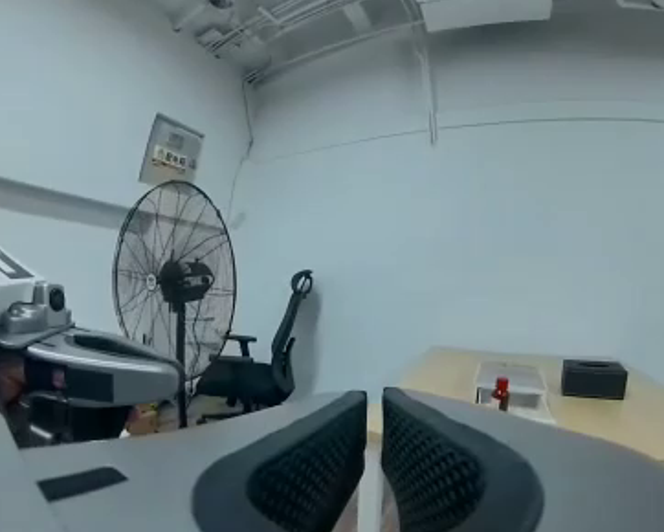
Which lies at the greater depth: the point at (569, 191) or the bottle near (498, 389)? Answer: The point at (569, 191).
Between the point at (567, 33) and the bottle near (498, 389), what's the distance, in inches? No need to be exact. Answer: 88 inches.
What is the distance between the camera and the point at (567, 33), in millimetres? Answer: 1073 millimetres.
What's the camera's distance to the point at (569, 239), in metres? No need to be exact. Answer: 1.12 metres.
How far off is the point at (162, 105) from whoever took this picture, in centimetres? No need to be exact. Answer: 181 centimetres.
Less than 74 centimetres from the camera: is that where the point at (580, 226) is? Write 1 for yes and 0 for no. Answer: 0
